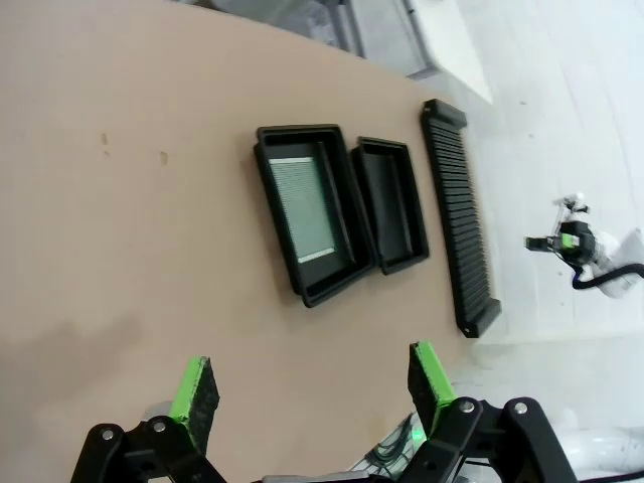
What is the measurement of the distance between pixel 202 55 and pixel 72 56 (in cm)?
14.1

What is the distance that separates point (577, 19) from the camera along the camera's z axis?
1.22m

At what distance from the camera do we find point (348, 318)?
450 mm

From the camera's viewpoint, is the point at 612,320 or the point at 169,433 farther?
the point at 612,320

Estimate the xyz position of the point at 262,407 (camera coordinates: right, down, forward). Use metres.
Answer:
(-0.060, 0.161, 0.340)

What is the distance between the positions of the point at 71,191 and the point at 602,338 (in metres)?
1.97

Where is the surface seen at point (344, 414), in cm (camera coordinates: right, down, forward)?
(2.9, 21.1, 42.6)

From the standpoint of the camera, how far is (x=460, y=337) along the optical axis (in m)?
0.70

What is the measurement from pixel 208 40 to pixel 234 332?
30.7 cm

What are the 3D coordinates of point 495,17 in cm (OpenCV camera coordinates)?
(93.0, -122.5, 151.4)

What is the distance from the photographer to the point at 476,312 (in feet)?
2.33

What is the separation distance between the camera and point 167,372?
0.28m

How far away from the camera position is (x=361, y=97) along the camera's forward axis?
0.53m

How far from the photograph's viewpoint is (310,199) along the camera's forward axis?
0.42 meters

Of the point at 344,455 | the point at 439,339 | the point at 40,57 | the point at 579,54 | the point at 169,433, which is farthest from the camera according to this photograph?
the point at 579,54

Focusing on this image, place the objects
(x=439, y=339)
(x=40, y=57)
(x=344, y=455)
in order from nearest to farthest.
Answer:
(x=40, y=57) < (x=344, y=455) < (x=439, y=339)

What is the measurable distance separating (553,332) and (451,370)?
1.29 meters

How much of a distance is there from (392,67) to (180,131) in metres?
2.01

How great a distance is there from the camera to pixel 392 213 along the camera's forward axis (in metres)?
0.55

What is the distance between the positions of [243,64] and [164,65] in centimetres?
9.9

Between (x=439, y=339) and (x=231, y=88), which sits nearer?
(x=231, y=88)

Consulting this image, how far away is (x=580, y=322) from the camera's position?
1.45 metres
